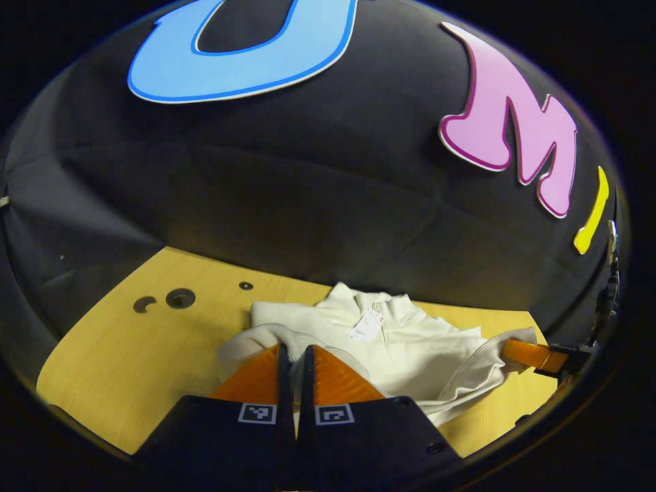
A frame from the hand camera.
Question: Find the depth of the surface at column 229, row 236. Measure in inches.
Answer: Roughly 14 inches

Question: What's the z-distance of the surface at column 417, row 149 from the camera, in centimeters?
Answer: Roughly 22 centimeters

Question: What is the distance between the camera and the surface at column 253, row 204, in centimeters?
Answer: Roughly 29 centimeters

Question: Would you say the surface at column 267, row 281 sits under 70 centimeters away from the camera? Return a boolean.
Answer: True

